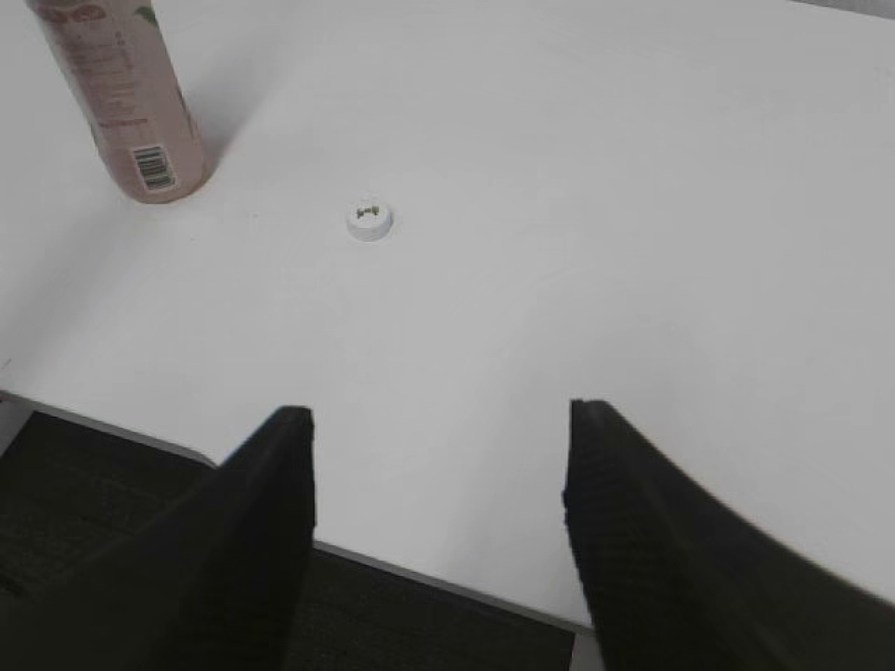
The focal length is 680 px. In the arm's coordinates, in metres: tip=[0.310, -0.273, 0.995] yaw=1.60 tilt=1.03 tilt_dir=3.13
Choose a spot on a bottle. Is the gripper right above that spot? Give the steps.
Bottle: pixel (106, 42)
Where the gripper would land: (403, 664)
Gap right in the picture ≈ -0.174 m
Gap up in the picture ≈ 0.303 m
Picture right, in the arm's axes = (cos(yaw), sin(yaw)) = (cos(1.60), sin(1.60)) = (-0.029, 1.000)
Picture up, in the arm's axes = (-sin(yaw), cos(yaw)) = (-1.000, -0.029)
Move = gap right × picture right + gap up × picture up = -0.174 × (-0.029, 1.000) + 0.303 × (-1.000, -0.029) = (-0.298, -0.183) m
New position = tip + move = (0.310, -0.273) + (-0.298, -0.183) = (0.012, -0.456) m
Length of the move = √((-0.298)² + (-0.183)²) = 0.350 m
Lined up (within 0.02 m)? 0.350 ≥ 0.02, so no
